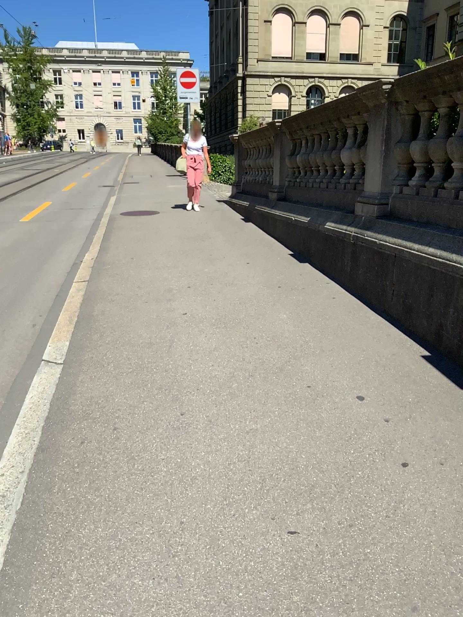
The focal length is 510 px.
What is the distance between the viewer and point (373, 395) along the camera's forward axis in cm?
276

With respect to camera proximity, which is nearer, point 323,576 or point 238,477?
point 323,576

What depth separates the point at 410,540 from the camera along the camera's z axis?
1796 millimetres

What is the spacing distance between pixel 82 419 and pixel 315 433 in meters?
1.17

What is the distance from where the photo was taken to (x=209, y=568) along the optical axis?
1691 millimetres

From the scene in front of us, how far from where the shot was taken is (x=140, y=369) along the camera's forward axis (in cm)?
314

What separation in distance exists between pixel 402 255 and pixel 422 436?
5.35 ft

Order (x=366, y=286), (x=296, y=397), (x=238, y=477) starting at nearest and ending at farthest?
(x=238, y=477), (x=296, y=397), (x=366, y=286)

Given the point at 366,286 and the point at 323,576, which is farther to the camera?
the point at 366,286

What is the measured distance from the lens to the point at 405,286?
11.9 ft

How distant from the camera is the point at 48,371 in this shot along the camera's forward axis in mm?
3662

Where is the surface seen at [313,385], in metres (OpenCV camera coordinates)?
(0.45, 0.44, 2.88)

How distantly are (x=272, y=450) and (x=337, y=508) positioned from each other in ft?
1.43

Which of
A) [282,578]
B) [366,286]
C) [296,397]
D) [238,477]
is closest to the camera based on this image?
[282,578]

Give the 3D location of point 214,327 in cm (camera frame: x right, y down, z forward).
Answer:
(-13, 15, 374)

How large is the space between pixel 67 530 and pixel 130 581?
36cm

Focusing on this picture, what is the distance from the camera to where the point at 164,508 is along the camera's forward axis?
1968mm

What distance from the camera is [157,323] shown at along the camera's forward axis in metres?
3.85

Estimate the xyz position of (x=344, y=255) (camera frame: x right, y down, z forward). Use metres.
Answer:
(1.03, -0.47, 4.74)

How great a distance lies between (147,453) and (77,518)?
45 cm

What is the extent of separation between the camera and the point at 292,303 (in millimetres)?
4199

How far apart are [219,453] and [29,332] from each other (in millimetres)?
2304

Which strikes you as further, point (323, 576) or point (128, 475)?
point (128, 475)
